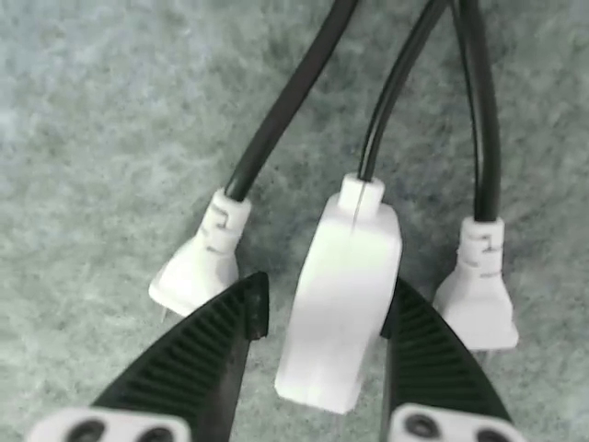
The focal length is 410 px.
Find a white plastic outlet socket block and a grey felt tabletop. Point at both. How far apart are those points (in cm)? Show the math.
White plastic outlet socket block: at (345, 294), depth ≈ 10.5 cm
Grey felt tabletop: at (91, 110), depth ≈ 11.2 cm
Offset across the image ≈ 8.3 cm
Depth offset = 11.2 - 10.5 = 0.7 cm
Total distance = √(offset across the image² + depth offset²) = √(8.3² + 0.7²) = 8.3 cm
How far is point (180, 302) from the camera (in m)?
0.118
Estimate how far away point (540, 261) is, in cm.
12.2
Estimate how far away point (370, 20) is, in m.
0.101
